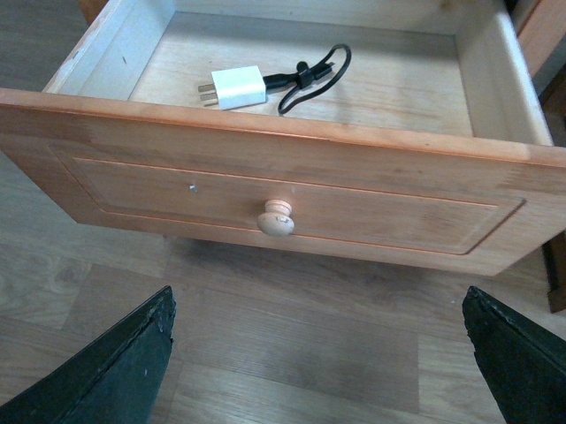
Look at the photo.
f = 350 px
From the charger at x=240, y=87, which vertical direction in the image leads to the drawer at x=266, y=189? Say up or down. Down
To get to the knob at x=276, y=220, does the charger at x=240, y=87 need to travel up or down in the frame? Down
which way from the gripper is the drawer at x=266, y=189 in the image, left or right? Left
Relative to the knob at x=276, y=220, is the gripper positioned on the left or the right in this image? Right
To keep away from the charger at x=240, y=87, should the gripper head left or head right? Right
